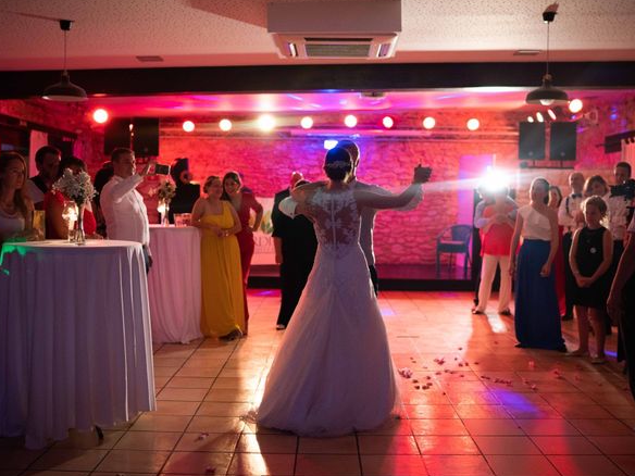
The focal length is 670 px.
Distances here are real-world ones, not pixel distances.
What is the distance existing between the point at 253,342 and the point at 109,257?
288 centimetres

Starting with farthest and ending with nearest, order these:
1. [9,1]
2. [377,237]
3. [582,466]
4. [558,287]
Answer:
[377,237]
[558,287]
[9,1]
[582,466]

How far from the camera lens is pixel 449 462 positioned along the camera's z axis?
329cm

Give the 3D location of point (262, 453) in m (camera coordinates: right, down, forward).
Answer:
(-0.28, 1.10, 3.38)

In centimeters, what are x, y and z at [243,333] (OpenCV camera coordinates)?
(-72, 92, 642)

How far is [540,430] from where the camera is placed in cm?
377

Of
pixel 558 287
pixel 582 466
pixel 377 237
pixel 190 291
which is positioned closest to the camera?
pixel 582 466

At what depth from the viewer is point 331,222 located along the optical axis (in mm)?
3759

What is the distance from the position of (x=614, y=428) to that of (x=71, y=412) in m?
3.00

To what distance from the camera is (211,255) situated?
618 centimetres

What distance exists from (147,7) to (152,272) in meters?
2.31

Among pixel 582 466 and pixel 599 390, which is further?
pixel 599 390

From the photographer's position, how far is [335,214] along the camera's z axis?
12.3 ft

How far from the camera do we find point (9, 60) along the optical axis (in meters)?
7.27

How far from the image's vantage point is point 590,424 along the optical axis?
389cm

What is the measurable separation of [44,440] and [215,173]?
994 cm

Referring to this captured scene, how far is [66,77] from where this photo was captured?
6.22 metres

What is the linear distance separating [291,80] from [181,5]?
2.34m

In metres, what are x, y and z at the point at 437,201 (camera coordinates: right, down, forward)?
(2.34, -0.71, 12.97)

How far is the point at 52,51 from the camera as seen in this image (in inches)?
269

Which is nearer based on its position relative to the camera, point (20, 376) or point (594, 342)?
point (20, 376)

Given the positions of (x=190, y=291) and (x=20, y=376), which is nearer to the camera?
(x=20, y=376)

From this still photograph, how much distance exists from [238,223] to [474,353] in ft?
8.13
